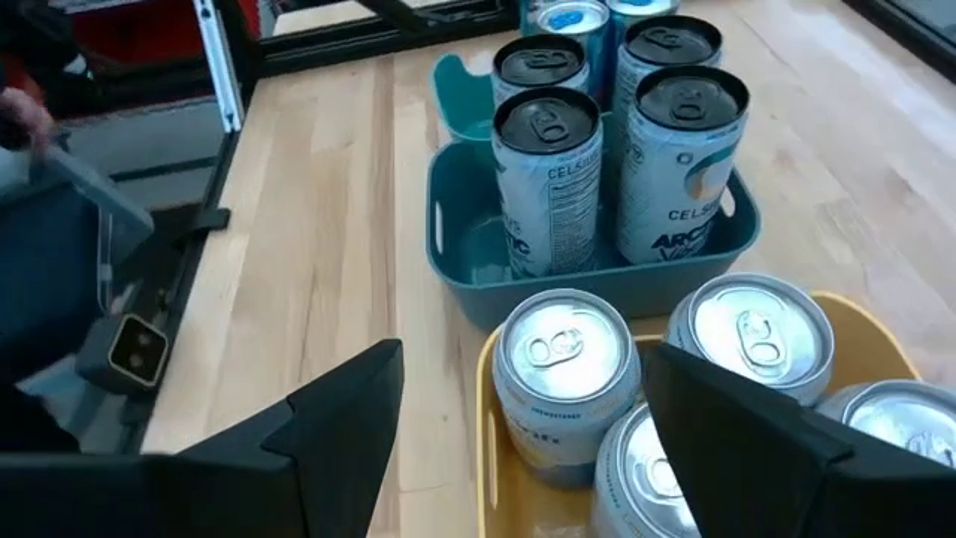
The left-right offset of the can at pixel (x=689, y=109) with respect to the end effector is 9 cm to the right.
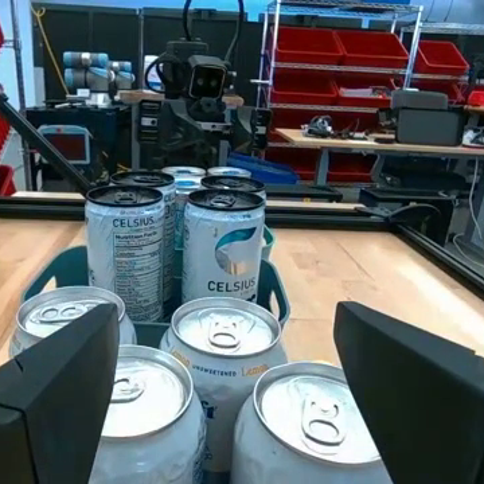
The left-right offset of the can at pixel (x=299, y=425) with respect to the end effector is 3 cm to the right.
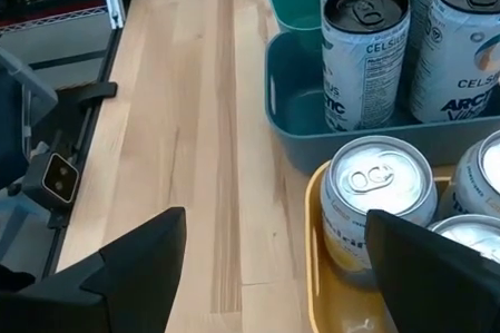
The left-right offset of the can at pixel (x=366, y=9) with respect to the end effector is 7 cm to the right.
